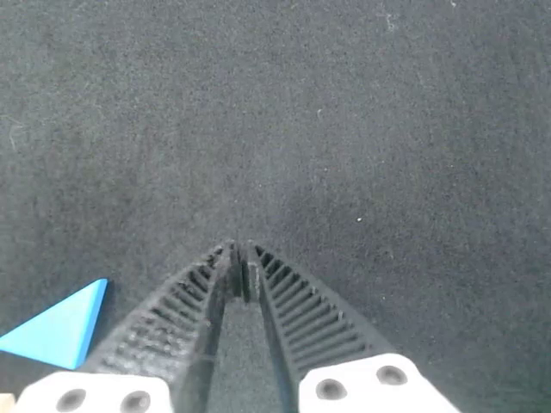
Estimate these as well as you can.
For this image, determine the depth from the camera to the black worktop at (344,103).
~159 millimeters.
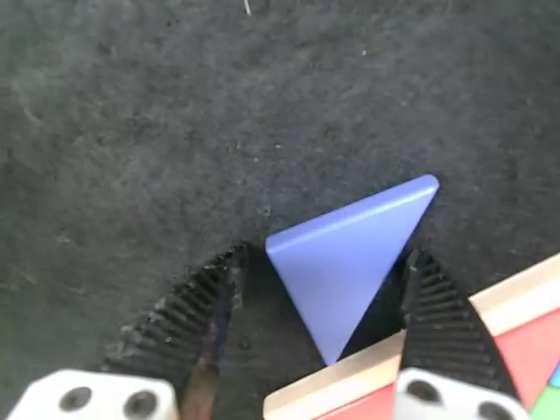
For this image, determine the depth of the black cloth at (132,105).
~103 millimeters.
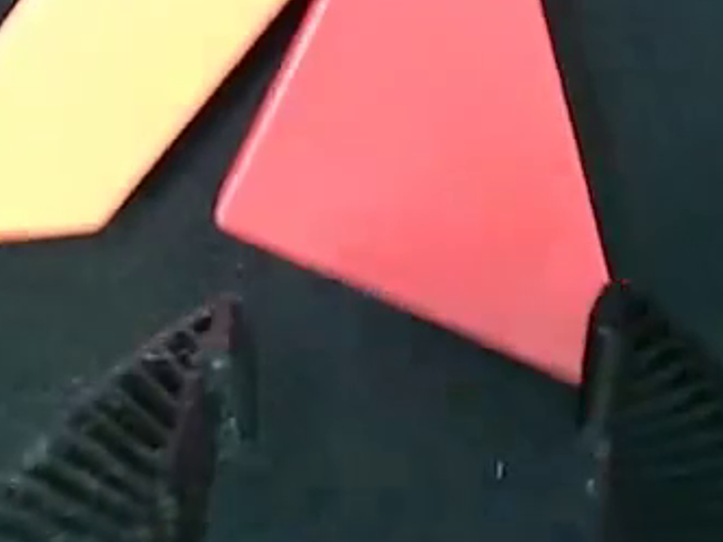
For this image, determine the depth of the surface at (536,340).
~157 millimeters.
